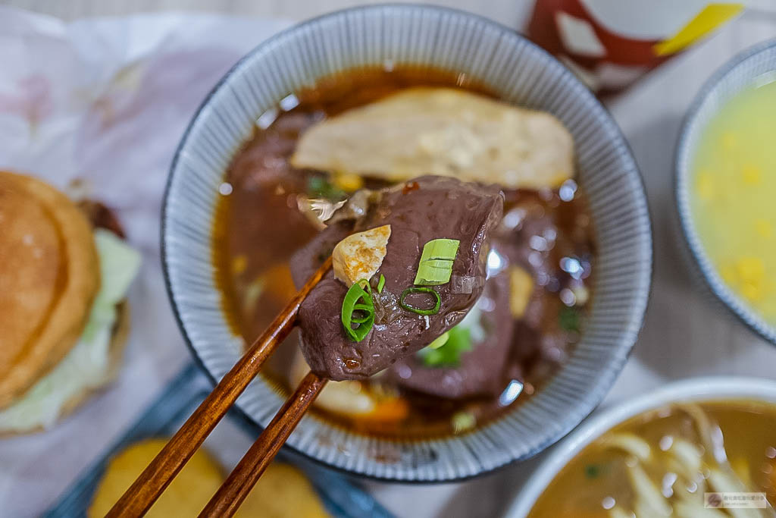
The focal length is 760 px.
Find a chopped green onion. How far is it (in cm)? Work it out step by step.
Pixel: (360, 305)
Edges: (356, 341), (359, 280)
Apparent size = sqrt((359 - 356)**2 + (341 - 280)**2) = 61 px
True size ~ 1.4 cm
Depth = focal length * true size / apparent size = 760 * 1.4 / 61 = 17.4 cm
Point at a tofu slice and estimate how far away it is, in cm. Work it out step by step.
Pixel: (442, 140)
Edges: (302, 136), (573, 145)
Apparent size = sqrt((573 - 302)**2 + (145 - 136)**2) = 271 px
True size ~ 9.3 cm
Depth = focal length * true size / apparent size = 760 * 9.3 / 271 = 26.1 cm
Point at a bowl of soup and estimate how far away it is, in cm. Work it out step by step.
Pixel: (391, 137)
Edges: (213, 91), (616, 375)
Apparent size = sqrt((616 - 213)**2 + (375 - 91)**2) = 493 px
True size ~ 16.3 cm
Depth = focal length * true size / apparent size = 760 * 16.3 / 493 = 25.1 cm
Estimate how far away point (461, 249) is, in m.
0.18
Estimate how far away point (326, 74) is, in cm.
25.6
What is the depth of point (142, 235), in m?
0.27
